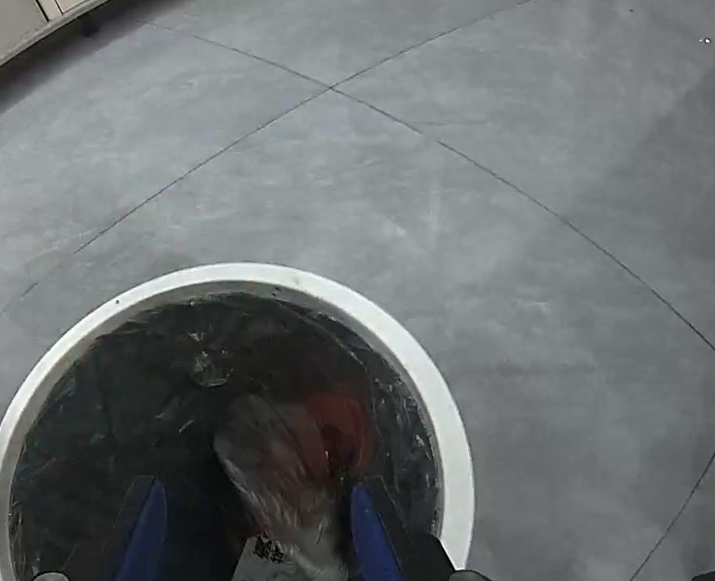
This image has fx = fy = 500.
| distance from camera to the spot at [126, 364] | 0.274 m |
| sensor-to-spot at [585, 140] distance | 0.732 m |
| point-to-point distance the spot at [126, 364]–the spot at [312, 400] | 0.120 m |
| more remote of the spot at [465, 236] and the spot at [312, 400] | The spot at [465, 236] |
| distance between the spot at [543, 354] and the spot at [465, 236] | 0.181 m |
